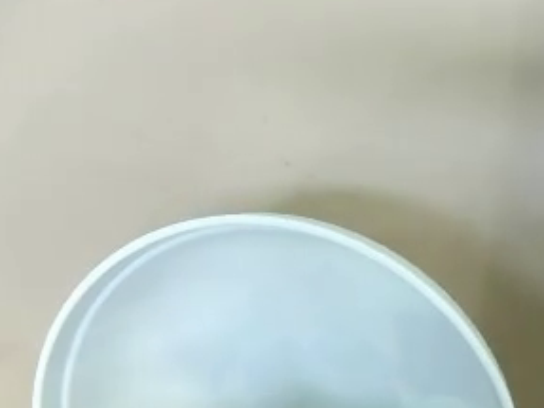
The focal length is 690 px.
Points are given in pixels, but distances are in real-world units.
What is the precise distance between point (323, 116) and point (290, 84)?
12 millimetres

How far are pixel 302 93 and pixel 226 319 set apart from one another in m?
0.063

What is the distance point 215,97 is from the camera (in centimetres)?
18.7

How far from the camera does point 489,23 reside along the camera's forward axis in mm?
163

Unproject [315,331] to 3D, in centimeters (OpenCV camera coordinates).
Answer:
(1.1, 3.4, 18.0)

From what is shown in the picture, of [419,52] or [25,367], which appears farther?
[25,367]

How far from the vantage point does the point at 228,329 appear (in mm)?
185

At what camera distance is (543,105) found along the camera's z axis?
0.526 ft

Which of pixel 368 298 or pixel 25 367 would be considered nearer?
pixel 368 298

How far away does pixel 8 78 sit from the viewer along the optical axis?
0.209 meters

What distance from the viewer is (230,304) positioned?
7.19 inches

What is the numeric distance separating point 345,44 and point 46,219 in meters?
0.104

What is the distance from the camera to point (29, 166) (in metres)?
0.208

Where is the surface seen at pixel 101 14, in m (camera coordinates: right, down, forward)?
(-0.052, -0.056, 0.197)

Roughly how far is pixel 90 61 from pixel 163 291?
0.074m

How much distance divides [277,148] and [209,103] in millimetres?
23

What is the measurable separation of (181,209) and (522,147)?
0.094 metres

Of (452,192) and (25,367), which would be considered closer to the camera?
(452,192)

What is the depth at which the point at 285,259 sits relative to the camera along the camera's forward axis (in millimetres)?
177

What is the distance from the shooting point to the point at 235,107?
0.185 meters

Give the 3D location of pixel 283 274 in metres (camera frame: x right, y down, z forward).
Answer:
(0.003, 0.018, 0.179)
